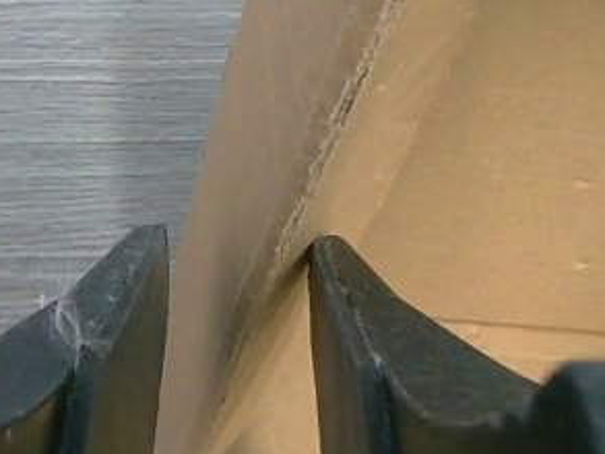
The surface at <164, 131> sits 261 millimeters from the camera.
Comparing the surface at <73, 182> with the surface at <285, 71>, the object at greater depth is the surface at <73, 182>.
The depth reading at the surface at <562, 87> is 178 millimeters.
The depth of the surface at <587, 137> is 189 millimeters.
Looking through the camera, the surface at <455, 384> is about 83 millimeters away.
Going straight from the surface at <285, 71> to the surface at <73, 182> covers 135 millimeters.
